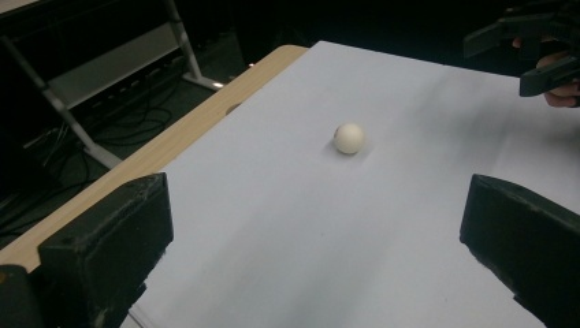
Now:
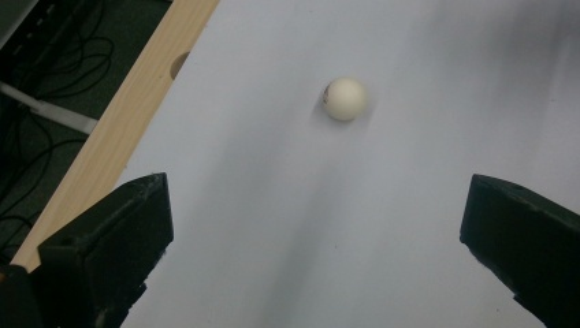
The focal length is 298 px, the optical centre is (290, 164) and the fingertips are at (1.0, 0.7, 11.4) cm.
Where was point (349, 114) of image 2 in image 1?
[353, 148]
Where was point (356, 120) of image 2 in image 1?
[358, 154]
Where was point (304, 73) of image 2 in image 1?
[323, 124]
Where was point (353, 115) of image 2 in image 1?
[356, 150]
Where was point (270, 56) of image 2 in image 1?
[301, 111]
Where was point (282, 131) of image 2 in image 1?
[299, 156]
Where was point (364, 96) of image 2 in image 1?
[365, 137]
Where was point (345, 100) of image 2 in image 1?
[350, 136]
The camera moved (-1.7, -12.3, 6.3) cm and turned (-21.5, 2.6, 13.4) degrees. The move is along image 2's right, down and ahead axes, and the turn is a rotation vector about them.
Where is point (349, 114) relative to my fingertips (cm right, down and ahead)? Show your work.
Same point in image 1: (353, 148)
Lens distortion: small
With the camera's turn undone = (353, 148) rotated by (21.5, -2.6, -13.4) degrees = (325, 15)
Parallax in y = 15 − 114 = -99 px
Pixels from centre = 15 − 164 = -149 px
Depth = (focal length × move down − pixels from centre × move ahead) ÷ parallax = (298 × (-12.3) − (-149) × 6.3) ÷ (-99) = (-3665.4 − (-938.7)) ÷ (-99) = -2726.7 ÷ (-99) = 27.5 cm
Right of the camera = (x − centre x) × depth ÷ focal length = (349 − 290) × 27.5 ÷ 298 = 5.4 cm
Down from the camera = (y − centre y) × depth ÷ focal length = (114 − 164) × 27.5 ÷ 298 = -4.6 cm
From the fingertips = (right, down, depth) − fingertips = (5.4, -4.6, 27.5) − (1.0, 0.7, 11.4) = (4.4, -5.3, 16.1) cm
Is that point where the fingertips would close? no
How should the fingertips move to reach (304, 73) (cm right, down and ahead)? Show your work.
Same point in image 1: (323, 124)
Lens distortion: small
With the camera's turn undone = (323, 124) rotated by (21.5, -2.6, -13.4) degrees = (287, -7)
Parallax in y = -7 − 73 = -80 px
Pixels from centre = -7 − 164 = -171 px
Depth = (focal length × move down − pixels from centre × move ahead) ÷ parallax = (298 × (-12.3) − (-171) × 6.3) ÷ (-80) = (-3665.4 − (-1077.3)) ÷ (-80) = -2588.1 ÷ (-80) = 32.4 cm
Right of the camera = (x − centre x) × depth ÷ focal length = (304 − 290) × 32.4 ÷ 298 = 1.5 cm
Down from the camera = (y − centre y) × depth ÷ focal length = (73 − 164) × 32.4 ÷ 298 = -9.9 cm
From the fingertips = (right, down, depth) − fingertips = (1.5, -9.9, 32.4) − (1.0, 0.7, 11.4) = (0.5, -10.6, 21.0) cm
Is that point where the fingertips would close? no
